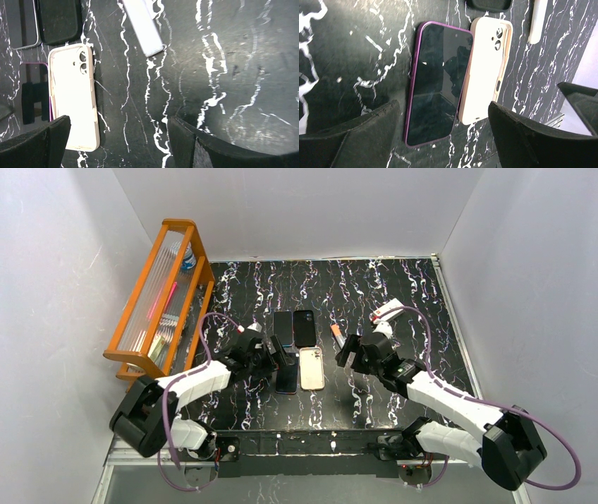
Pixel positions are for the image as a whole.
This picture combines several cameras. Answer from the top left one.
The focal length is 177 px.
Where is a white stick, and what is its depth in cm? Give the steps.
Position in the image: (144, 26)
Edges: (133, 29), (152, 21)
Size in the image = √((152 - 133)² + (29 - 21)²) = 21 px
Physical size ≈ 2.3 cm
Depth = focal length · physical size / size in the image = 177 · 2.3 / 21 = 19.4 cm
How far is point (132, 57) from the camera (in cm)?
22.0
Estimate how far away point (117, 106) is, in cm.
23.5
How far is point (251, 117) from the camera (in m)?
0.175
